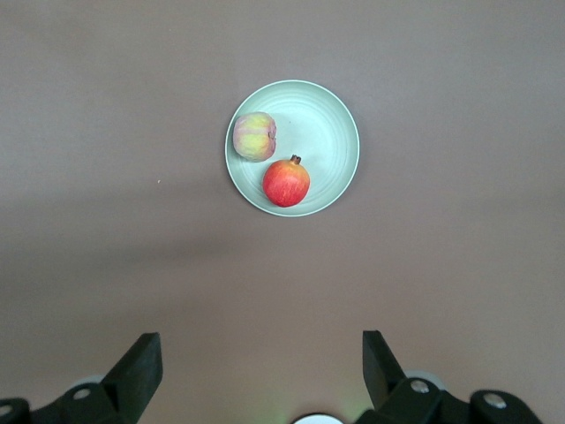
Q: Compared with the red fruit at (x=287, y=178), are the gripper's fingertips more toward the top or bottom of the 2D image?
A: bottom
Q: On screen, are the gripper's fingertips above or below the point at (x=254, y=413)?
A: above
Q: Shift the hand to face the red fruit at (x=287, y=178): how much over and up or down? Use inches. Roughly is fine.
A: right: 1 and up: 3
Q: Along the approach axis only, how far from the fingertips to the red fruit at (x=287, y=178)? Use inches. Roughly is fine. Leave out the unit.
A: 15
